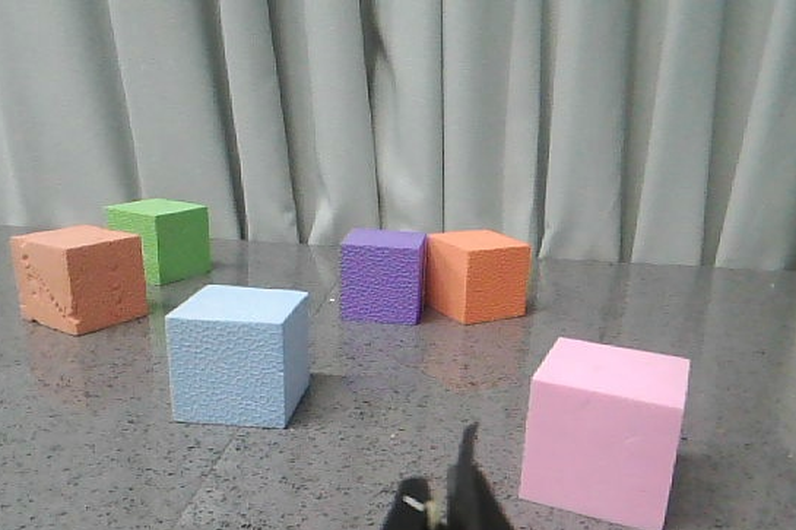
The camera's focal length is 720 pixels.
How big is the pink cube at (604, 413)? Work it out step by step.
Actual size: about 8.1 cm
Edges: (588, 515), (616, 346)
Apparent size = sqrt((616 - 588)^2 + (515 - 346)^2) = 171 px
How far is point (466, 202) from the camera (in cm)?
76.2
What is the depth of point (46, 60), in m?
0.745
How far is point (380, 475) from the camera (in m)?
0.339
